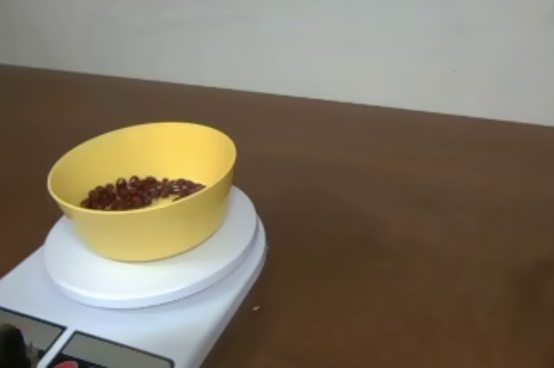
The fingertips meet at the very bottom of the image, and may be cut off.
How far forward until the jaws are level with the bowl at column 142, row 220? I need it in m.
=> approximately 0.194 m
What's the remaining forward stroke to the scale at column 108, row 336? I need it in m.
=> approximately 0.167 m
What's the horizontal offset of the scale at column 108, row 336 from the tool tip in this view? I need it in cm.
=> 10.8 cm to the left
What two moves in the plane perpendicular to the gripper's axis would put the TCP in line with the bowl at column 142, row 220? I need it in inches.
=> 3.5 in to the left, 3.6 in down
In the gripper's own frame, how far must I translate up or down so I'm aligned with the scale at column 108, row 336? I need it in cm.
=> 15.0 cm down
